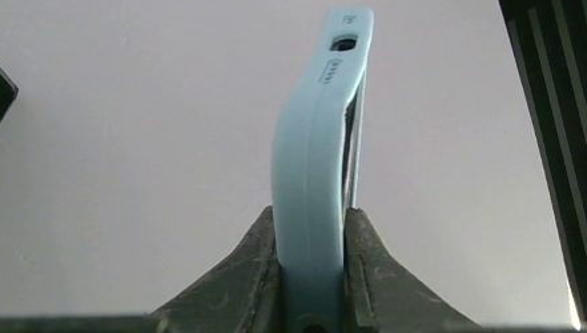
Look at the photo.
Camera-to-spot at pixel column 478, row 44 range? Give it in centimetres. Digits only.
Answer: 92.7
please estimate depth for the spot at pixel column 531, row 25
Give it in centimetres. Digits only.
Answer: 256.8
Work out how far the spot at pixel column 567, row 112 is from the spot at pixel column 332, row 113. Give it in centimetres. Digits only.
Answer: 267.1
